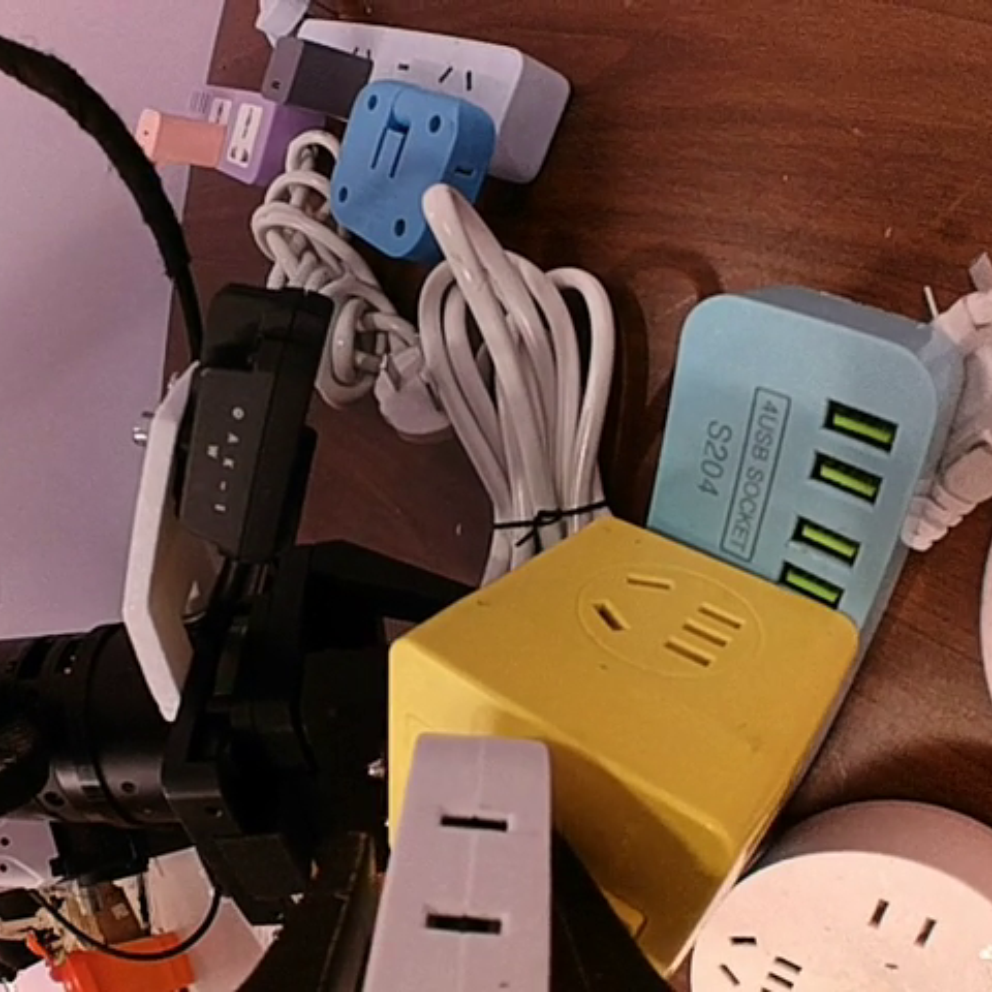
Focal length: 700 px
If the blue cube socket located at <414, 139> is ranked as less distant from the camera than the teal power strip, is that ranking wrong or correct? -> Wrong
If the blue cube socket located at <414, 139> and the teal power strip swapped places, on which side of the teal power strip would the blue cube socket located at <414, 139> then be in the image, left or right? -> Right
Pushing a blind up over this picture from the bottom, which disappears first: the teal power strip or the blue cube socket located at <414, 139>? -> The teal power strip
In OpenGL-style texture coordinates with v = 0 at the bottom of the image, which has the smaller v, the yellow cube socket located at <680, 683> or the teal power strip? -> The yellow cube socket
If the camera focused exactly on the yellow cube socket located at <680, 683>, would the blue cube socket located at <414, 139> be blurred because it lies behind the focus or in front of the focus? -> Behind the focus
With y growing downward, would a filter keeping objects whose y is greater than the y of the yellow cube socket located at <680, 683> keep the blue cube socket located at <414, 139>? -> No
